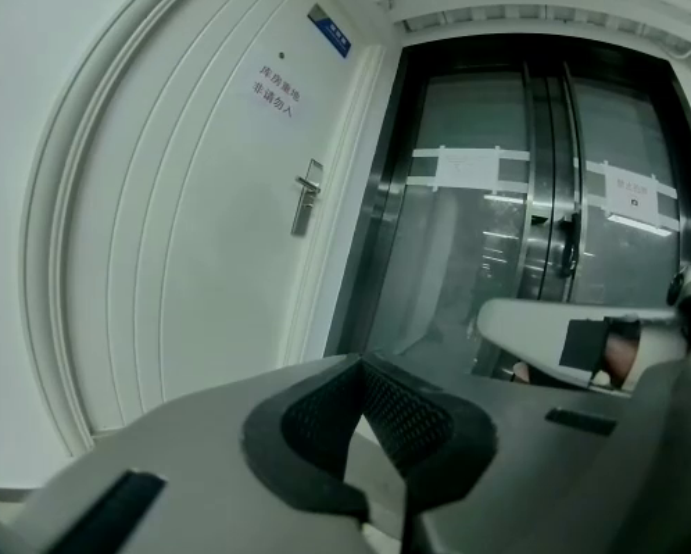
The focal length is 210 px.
- Seen from the camera, which is farther off, point (335, 190) or point (188, 371)?
- From the camera's viewpoint, the farther of point (335, 190) and point (188, 371) is point (335, 190).
- i need the depth for point (518, 238)
No need to be exact.
- Measured from the camera, point (518, 238) is 79 cm away.
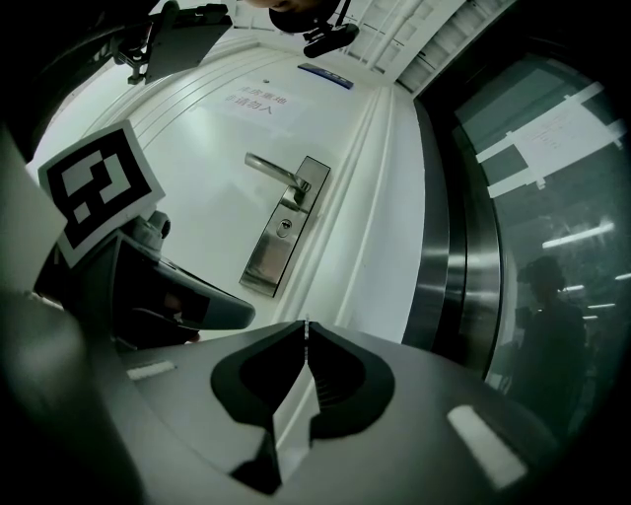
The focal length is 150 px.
- Seen from the camera, which is farther off, point (217, 306) or point (344, 293)?
- From the camera's viewpoint, the farther of point (217, 306) and point (344, 293) is point (344, 293).
- i need the depth for point (307, 121)
No need to be exact.
- Measured from the camera, point (307, 121) is 38 cm away.
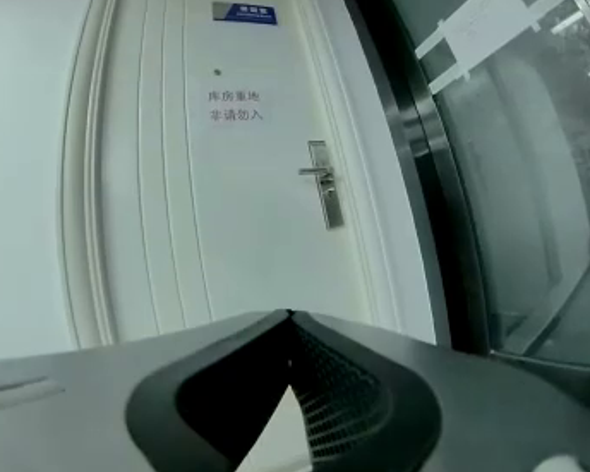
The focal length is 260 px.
- Seen from the camera, which is farther off, point (158, 57) or point (263, 14)?
- From the camera's viewpoint, the farther of point (158, 57) and point (263, 14) is point (263, 14).
- i need the depth for point (333, 299)
No need to be exact.
- Measured from the camera, point (333, 299) is 92 cm away.
